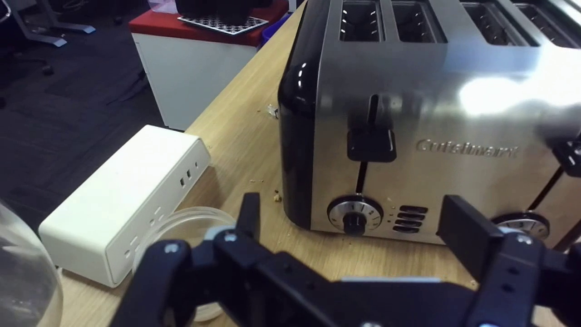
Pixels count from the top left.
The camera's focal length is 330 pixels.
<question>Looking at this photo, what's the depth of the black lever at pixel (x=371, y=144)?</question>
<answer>23 cm</answer>
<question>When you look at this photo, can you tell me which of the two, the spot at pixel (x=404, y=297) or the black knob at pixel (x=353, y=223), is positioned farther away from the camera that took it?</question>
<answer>the black knob at pixel (x=353, y=223)</answer>
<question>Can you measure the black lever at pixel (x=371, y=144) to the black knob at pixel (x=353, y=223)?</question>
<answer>9 cm</answer>
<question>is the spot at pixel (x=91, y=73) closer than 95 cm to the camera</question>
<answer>nope</answer>
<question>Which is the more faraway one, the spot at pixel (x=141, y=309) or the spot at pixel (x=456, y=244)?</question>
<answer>the spot at pixel (x=456, y=244)</answer>
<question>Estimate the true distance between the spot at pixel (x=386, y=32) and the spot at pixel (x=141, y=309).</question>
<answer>27 cm</answer>
